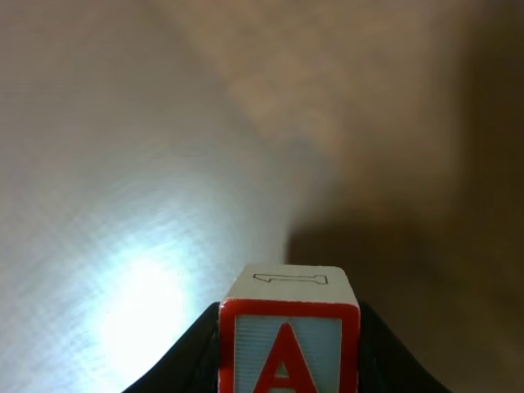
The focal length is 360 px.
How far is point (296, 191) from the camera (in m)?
0.126
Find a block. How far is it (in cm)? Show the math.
Pixel: (288, 310)
Endpoints: (220, 328), (359, 328)
Size in the image = 359 - 220 = 139 px
Physical size ≈ 2.9 cm
Distance from the camera = focal length · physical size / size in the image = 360 · 2.9 / 139 = 7.5 cm
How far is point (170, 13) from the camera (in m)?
0.126
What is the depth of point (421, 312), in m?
0.125
